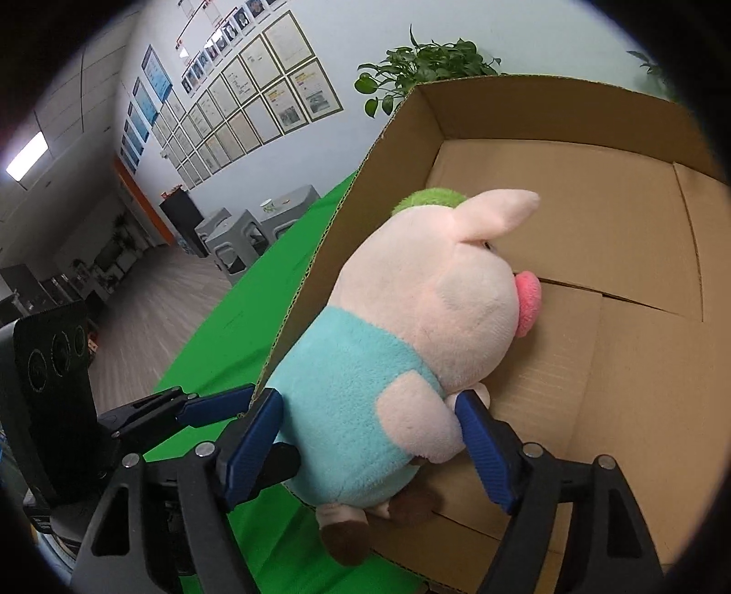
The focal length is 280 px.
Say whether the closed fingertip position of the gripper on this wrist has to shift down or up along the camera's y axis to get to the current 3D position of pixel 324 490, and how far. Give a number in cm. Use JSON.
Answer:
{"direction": "down", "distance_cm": 3.8}

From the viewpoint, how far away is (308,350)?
12.2 cm

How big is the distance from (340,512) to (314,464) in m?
0.026

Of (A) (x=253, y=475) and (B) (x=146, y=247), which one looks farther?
(B) (x=146, y=247)

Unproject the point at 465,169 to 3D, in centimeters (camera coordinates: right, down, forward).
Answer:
(9.9, -14.8, 24.7)

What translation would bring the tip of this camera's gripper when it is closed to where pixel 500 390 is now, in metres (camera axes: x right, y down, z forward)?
(0.080, 0.010, 0.025)

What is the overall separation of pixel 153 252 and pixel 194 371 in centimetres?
712.3

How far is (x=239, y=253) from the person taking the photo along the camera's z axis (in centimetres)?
169.1

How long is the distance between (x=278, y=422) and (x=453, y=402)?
0.073 meters

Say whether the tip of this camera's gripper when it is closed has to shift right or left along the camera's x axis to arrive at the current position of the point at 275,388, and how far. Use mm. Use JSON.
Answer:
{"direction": "left", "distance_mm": 43}

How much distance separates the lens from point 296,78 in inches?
39.64

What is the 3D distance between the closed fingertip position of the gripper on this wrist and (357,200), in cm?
14.7

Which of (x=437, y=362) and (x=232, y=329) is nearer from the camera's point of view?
(x=437, y=362)

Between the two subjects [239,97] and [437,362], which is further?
[239,97]

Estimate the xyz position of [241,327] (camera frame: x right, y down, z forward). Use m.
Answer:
(-0.189, 0.018, 0.388)

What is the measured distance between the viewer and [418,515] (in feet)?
0.378

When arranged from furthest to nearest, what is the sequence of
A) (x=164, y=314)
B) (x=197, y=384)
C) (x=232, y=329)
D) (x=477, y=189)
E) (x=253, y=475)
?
(x=164, y=314) > (x=232, y=329) > (x=197, y=384) > (x=477, y=189) > (x=253, y=475)

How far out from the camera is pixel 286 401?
0.377ft

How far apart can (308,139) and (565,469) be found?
169.6 cm

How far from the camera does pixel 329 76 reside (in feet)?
3.095

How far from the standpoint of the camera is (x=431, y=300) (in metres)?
0.109

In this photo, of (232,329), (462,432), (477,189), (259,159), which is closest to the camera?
(462,432)

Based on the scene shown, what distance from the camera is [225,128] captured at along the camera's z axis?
4.966 ft

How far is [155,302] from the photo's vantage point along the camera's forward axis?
2.992 meters

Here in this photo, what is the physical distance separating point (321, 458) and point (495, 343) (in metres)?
0.086

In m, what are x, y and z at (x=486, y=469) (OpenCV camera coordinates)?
(0.038, 0.050, 0.075)

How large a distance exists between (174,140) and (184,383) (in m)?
2.927
